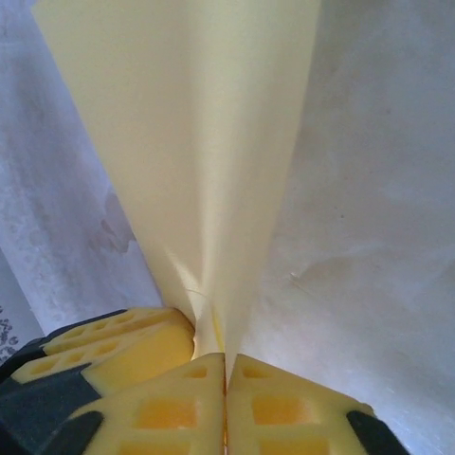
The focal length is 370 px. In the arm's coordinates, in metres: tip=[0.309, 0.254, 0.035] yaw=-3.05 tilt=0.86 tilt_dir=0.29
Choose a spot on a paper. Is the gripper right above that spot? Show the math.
Paper: pixel (189, 87)
Where the gripper would land: (291, 321)
Error right in the image: about -0.042 m
Error up in the image: about 0.056 m
Image right, in the arm's axes = (cos(yaw), sin(yaw)) = (cos(-3.05), sin(-3.05)) = (-0.996, -0.091)
Image up, in the arm's axes = (-sin(yaw), cos(yaw)) = (0.091, -0.996)
Move = error right * image right + error up * image up = -0.042 * (-0.996, -0.091) + 0.056 * (0.091, -0.996) = (0.047, -0.052) m
Target = tip + move = (0.309, 0.254) + (0.047, -0.052) = (0.356, 0.202) m
Distance to move = sqrt(0.047^2 + (-0.052)^2) = 0.070 m
Lined up (within 0.02 m)? 0.070 >= 0.02, so no
